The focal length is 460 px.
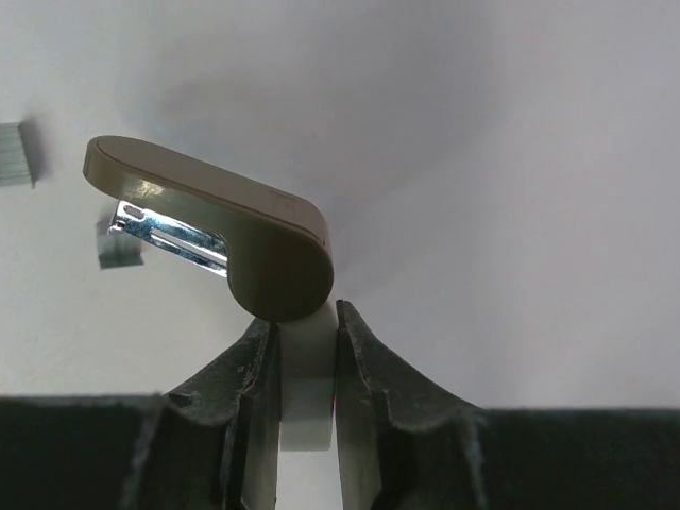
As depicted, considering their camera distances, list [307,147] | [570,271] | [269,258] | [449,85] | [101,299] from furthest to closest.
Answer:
1. [570,271]
2. [449,85]
3. [307,147]
4. [101,299]
5. [269,258]

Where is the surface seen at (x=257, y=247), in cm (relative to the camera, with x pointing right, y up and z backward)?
(-2.0, 0.2, -10.8)

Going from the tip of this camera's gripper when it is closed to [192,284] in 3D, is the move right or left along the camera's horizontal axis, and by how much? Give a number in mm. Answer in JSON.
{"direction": "left", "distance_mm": 42}

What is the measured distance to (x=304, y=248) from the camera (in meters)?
0.110

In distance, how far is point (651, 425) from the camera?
34 millimetres

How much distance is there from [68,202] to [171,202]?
51mm

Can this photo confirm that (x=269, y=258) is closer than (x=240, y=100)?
Yes

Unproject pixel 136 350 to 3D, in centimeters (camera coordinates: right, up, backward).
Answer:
(-7.1, -3.3, -15.5)

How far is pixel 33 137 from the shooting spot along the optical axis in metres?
0.120

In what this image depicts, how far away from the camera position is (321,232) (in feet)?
0.376

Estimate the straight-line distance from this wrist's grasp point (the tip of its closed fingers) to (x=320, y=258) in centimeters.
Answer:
4.1

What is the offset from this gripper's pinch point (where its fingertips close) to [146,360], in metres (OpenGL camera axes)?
(-0.059, -0.020, -0.010)

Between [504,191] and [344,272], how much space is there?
0.098 metres

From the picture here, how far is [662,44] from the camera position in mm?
269

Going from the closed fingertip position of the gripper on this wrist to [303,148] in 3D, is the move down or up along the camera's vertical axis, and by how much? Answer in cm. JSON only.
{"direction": "up", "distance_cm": 5.6}

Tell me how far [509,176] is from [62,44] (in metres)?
0.198

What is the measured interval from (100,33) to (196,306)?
3.58 inches

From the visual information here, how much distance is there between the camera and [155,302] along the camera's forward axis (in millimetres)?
154

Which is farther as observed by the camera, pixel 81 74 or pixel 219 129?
pixel 219 129

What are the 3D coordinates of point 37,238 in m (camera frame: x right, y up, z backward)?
(-0.089, 0.005, -0.128)

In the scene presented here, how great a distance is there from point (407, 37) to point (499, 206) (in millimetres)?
102

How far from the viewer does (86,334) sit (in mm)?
145

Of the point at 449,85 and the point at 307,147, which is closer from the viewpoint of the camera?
the point at 307,147

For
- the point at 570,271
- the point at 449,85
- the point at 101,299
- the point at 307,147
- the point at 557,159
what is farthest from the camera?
the point at 570,271

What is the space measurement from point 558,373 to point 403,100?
0.245m

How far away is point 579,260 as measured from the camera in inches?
11.72

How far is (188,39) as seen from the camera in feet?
0.439
